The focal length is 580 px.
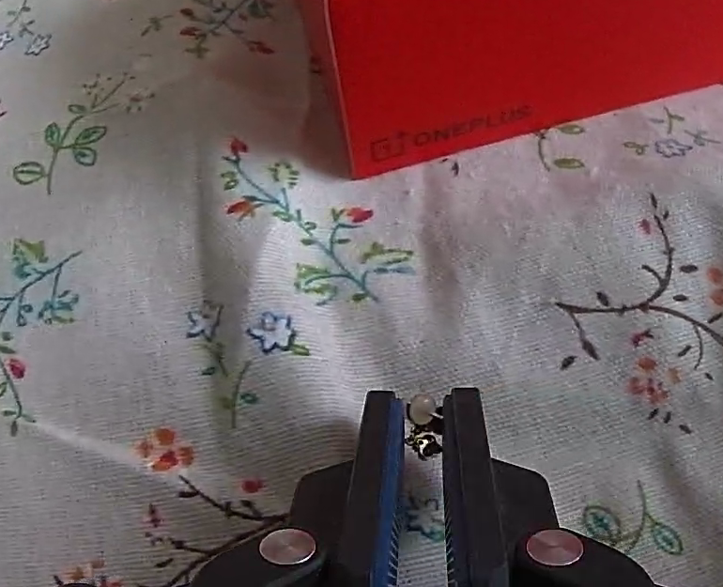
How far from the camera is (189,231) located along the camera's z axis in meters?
0.157

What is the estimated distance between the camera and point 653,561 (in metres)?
0.118

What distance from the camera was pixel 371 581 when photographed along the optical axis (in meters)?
0.077

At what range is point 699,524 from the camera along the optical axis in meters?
0.119

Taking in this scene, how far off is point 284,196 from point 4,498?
9.5 cm

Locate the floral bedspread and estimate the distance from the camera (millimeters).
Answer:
(53,247), 160 millimeters

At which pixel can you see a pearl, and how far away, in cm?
(423, 430), 12.7 cm

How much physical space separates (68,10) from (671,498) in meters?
0.229

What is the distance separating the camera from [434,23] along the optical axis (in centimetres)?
13.4

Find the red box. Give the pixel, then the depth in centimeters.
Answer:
(618, 39), 14.9 centimeters

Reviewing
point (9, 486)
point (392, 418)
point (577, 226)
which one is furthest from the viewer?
point (577, 226)

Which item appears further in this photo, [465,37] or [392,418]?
[465,37]

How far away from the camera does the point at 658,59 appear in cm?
15.9

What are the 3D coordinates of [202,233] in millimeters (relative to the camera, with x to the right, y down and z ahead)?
(-37, -13, 155)

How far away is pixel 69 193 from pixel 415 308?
94mm

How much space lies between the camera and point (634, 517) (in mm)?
123

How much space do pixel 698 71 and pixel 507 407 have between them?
0.109m

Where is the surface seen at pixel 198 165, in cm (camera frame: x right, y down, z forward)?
(-4.0, -3.1, 16.5)

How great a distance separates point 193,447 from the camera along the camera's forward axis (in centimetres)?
13.4

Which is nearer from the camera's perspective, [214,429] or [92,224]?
[214,429]
